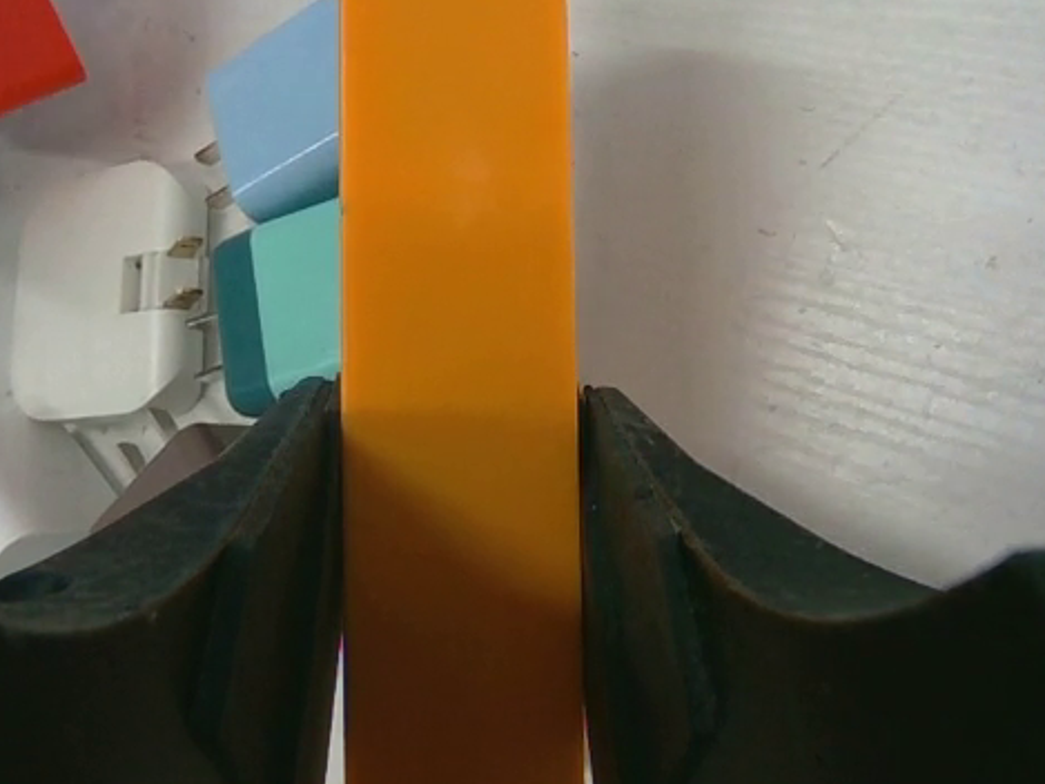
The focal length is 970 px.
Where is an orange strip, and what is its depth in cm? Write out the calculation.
Pixel: (455, 70)
Endpoints: (344, 327), (573, 323)
Apparent size = sqrt((573 - 344)^2 + (327 - 323)^2) = 229 px
True size: about 2.9 cm
Distance = focal length * true size / apparent size = 970 * 2.9 / 229 = 12.3 cm
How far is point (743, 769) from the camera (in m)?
0.060
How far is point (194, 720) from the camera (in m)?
0.065
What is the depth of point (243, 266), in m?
0.211
